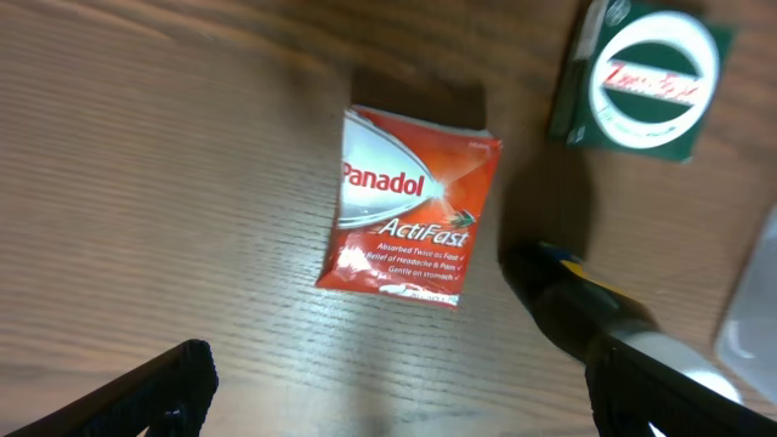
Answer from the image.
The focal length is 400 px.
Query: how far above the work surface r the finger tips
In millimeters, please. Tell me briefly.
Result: The fingertips are 125 millimetres off the work surface.
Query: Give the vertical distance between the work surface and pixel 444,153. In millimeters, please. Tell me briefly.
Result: Measured up from the work surface, pixel 444,153 is at 35 millimetres.
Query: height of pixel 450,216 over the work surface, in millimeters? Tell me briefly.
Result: Relative to the work surface, the height of pixel 450,216 is 36 millimetres.
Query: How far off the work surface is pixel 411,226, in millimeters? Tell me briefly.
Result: Measured up from the work surface, pixel 411,226 is at 37 millimetres.
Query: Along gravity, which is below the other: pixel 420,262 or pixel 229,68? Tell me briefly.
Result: The one that's lower is pixel 229,68.
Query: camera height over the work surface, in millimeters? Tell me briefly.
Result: The lens's height over the work surface is 208 millimetres.
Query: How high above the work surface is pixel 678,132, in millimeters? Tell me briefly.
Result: Pixel 678,132 is 27 millimetres above the work surface.
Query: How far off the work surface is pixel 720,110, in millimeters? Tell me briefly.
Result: Measured up from the work surface, pixel 720,110 is at 0 millimetres.
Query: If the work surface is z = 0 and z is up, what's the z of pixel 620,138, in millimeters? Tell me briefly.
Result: Pixel 620,138 is 26 millimetres above the work surface.
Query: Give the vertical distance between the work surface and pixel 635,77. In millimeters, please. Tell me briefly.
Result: Relative to the work surface, the height of pixel 635,77 is 26 millimetres.
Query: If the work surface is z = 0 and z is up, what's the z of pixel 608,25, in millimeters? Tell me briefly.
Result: Pixel 608,25 is 26 millimetres above the work surface.
